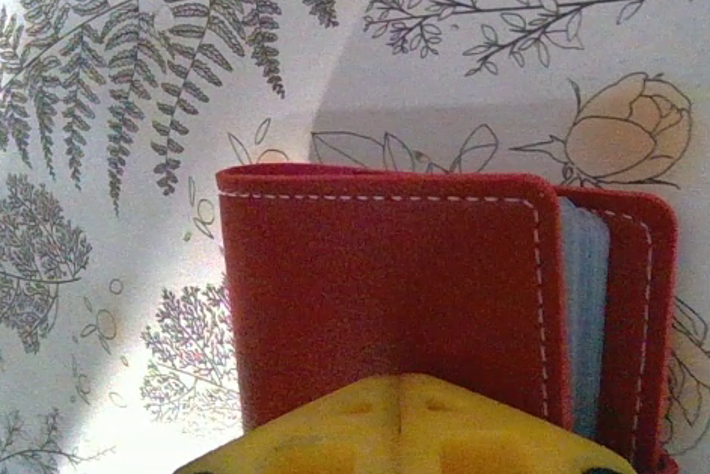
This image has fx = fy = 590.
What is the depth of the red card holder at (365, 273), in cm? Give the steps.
Physical size ≈ 7.6 cm
Opposite edges: (227, 278), (667, 353)
Size in pixels = sqrt((667 - 227)^2 + (353 - 278)^2) = 446 px
Depth = focal length * physical size / size in pixels = 590 * 7.6 / 446 = 10.1 cm
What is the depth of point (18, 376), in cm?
19.9
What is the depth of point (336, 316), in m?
0.099
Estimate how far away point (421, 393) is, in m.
0.083
